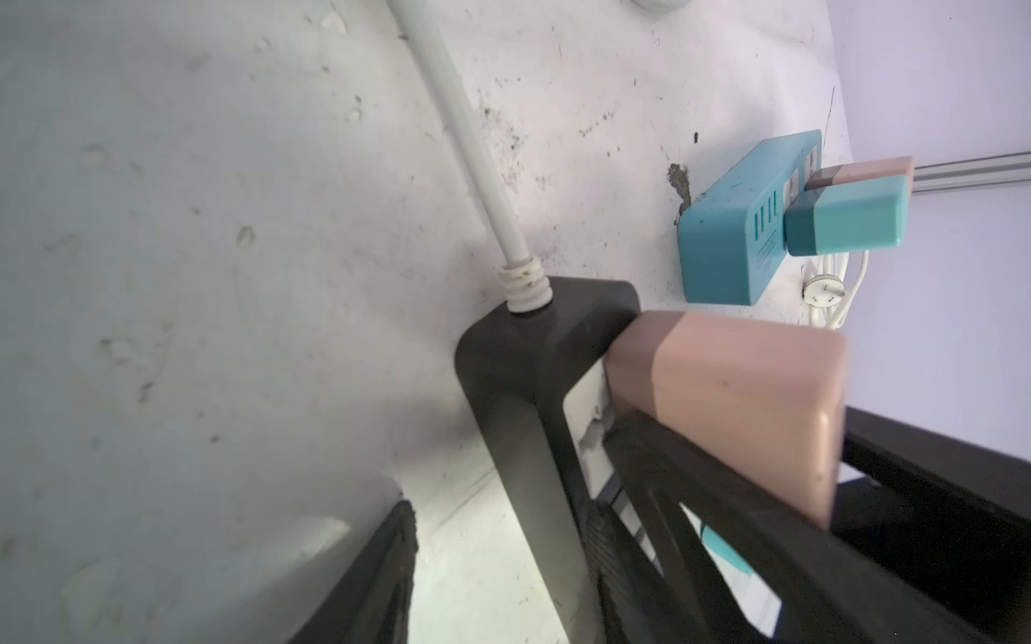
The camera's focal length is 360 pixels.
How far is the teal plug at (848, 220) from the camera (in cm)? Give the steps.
True span ≈ 3.8 cm
Opposite edges: (844, 183), (852, 251)
Span in pixels = sqrt((852 - 844)^2 + (251 - 183)^2) = 68 px
Distance from the camera = focal length * true span / span in pixels = 360 * 3.8 / 68 = 20.1 cm
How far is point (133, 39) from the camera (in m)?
0.057
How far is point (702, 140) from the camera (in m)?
0.196
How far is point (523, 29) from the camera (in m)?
0.108
